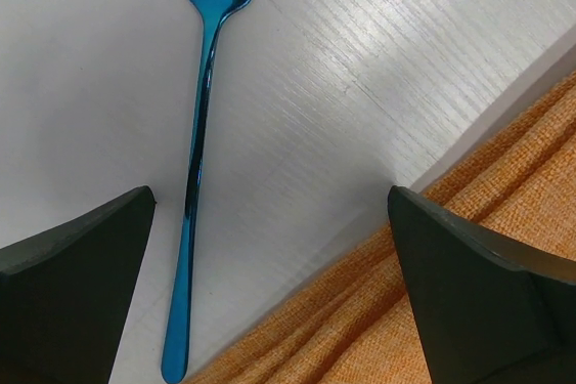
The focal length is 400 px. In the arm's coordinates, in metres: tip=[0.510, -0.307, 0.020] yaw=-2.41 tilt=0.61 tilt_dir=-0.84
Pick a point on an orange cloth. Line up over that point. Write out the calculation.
Orange cloth: at (345, 333)
Where the gripper would land: (268, 193)
Error right in the picture ≈ 0.030 m
Error up in the picture ≈ -0.052 m
Picture right, in the arm's axes = (cos(yaw), sin(yaw)) = (cos(-2.41), sin(-2.41)) = (-0.744, -0.668)
Picture up, in the arm's axes = (-sin(yaw), cos(yaw)) = (0.668, -0.744)
Move = error right × picture right + error up × picture up = 0.030 × (-0.744, -0.668) + (-0.052) × (0.668, -0.744) = (-0.057, 0.019) m
Goal = tip + move = (0.510, -0.307) + (-0.057, 0.019) = (0.453, -0.288) m
Distance to move = √((-0.057)² + 0.019²) = 0.060 m
Lined up before moving (within 0.02 m)? 0.060 ≥ 0.02, so no
